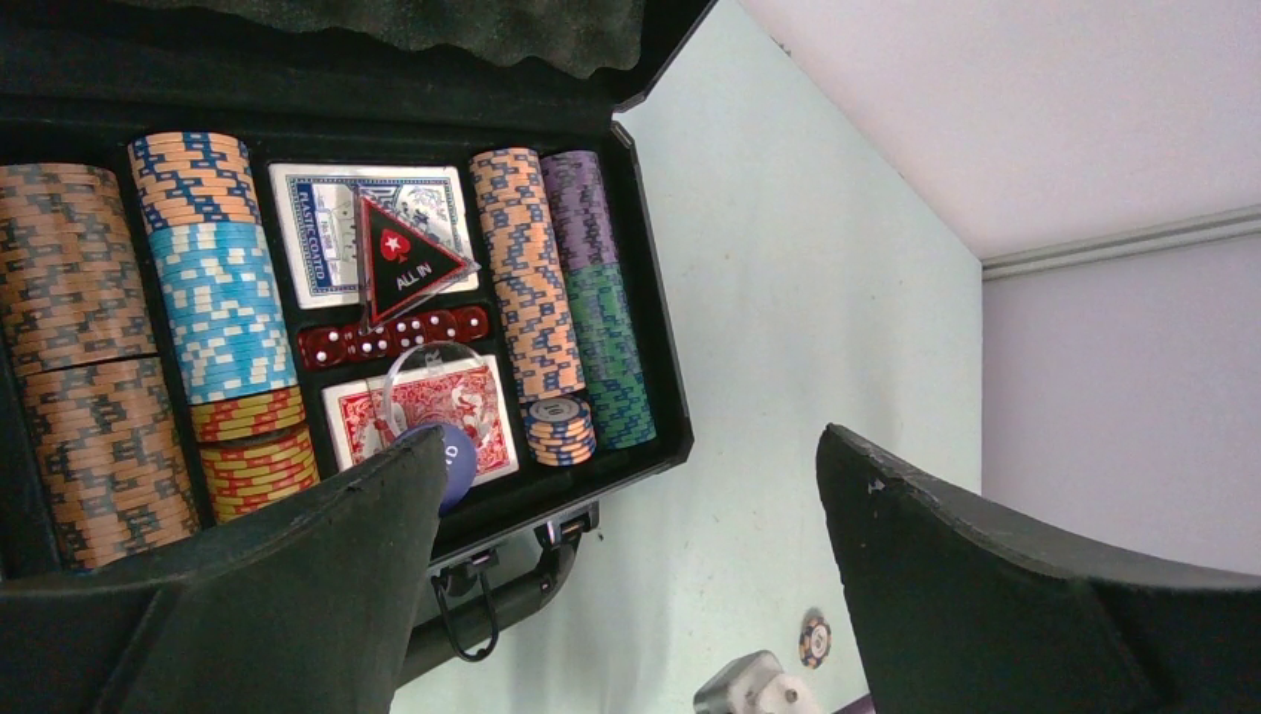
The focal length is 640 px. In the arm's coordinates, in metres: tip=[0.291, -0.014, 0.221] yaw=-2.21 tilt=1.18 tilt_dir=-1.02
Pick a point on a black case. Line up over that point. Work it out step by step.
Black case: pixel (116, 70)
Spot straight below the gripper: (333, 453)
Error right in the image ≈ -0.098 m
Error up in the image ≈ 0.130 m
Image right, in the arm's axes = (cos(yaw), sin(yaw)) = (cos(-2.21), sin(-2.21)) = (-0.597, -0.803)
Image up, in the arm's axes = (-sin(yaw), cos(yaw)) = (0.803, -0.597)
Move = error right · image right + error up · image up = -0.098 · (-0.597, -0.803) + 0.130 · (0.803, -0.597) = (0.163, 0.001) m
Goal = tip + move = (0.291, -0.014) + (0.163, 0.001) = (0.454, -0.013) m
Length of the move = √(0.163² + 0.001²) = 0.163 m
Lined up already (within 0.02 m)? 0.163 ≥ 0.02, so no
